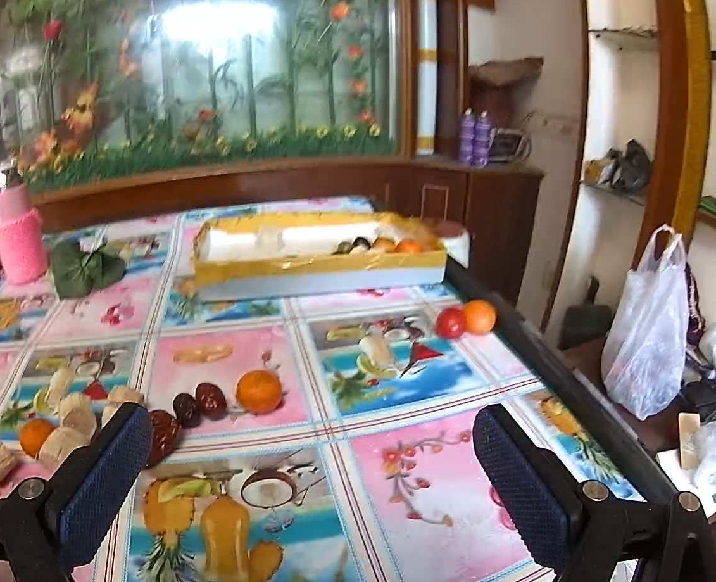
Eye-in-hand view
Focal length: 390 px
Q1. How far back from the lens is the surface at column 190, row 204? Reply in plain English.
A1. I'd say 1252 mm.

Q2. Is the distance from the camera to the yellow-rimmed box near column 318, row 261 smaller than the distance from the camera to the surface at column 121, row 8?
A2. Yes

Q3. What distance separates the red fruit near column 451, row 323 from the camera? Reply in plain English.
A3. About 356 mm from the camera.

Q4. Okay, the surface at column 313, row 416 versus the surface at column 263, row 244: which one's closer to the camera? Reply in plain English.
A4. The nearer one is the surface at column 313, row 416.

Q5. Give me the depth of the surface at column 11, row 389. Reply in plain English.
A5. Around 241 mm.

